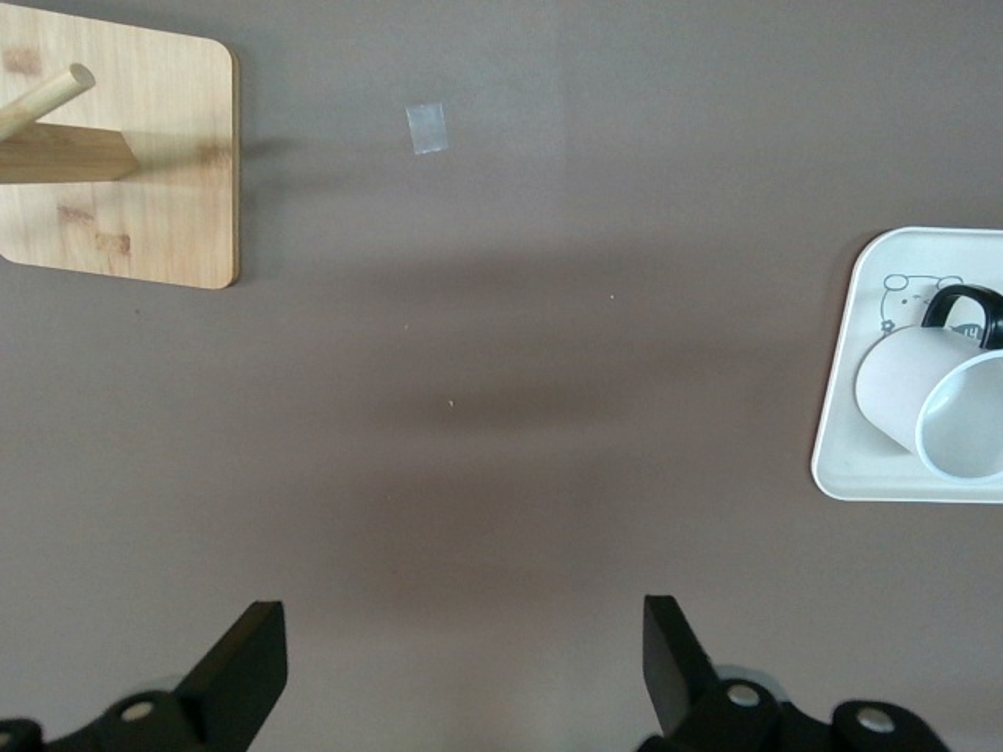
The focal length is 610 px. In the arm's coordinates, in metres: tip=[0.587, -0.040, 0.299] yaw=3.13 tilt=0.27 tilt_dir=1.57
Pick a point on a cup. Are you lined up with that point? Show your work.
Cup: pixel (928, 379)
Spot straight below the gripper: (489, 324)
Offset right in the picture ≈ 0.286 m
Offset up in the picture ≈ -0.026 m
Picture right, in the arm's axes = (cos(yaw), sin(yaw)) = (cos(3.13), sin(3.13)) = (-1.000, 0.012)
Picture up, in the arm's axes = (-sin(yaw), cos(yaw)) = (-0.012, -1.000)
Move = offset right * picture right + offset up * picture up = 0.286 * (-1.000, 0.012) + (-0.026) * (-0.012, -1.000) = (-0.286, 0.029) m
Target = tip + move = (0.587, -0.040) + (-0.286, 0.029) = (0.301, -0.011) m
Distance to move = sqrt((-0.286)^2 + 0.029^2) = 0.287 m
Lined up (within 0.02 m)? 0.287 >= 0.02, so no
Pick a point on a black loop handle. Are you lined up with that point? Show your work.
Black loop handle: pixel (937, 320)
Spot straight below the gripper: (489, 324)
Offset right in the picture ≈ 0.325 m
Offset up in the picture ≈ 0.000 m
Picture right, in the arm's axes = (cos(yaw), sin(yaw)) = (cos(3.13), sin(3.13)) = (-1.000, 0.012)
Picture up, in the arm's axes = (-sin(yaw), cos(yaw)) = (-0.012, -1.000)
Move = offset right * picture right + offset up * picture up = 0.325 * (-1.000, 0.012) + 0.000 * (-0.012, -1.000) = (-0.325, 0.004) m
Target = tip + move = (0.587, -0.040) + (-0.325, 0.004) = (0.262, -0.036) m
Distance to move = sqrt((-0.325)^2 + 0.004^2) = 0.325 m
Lined up (within 0.02 m)? 0.325 >= 0.02, so no
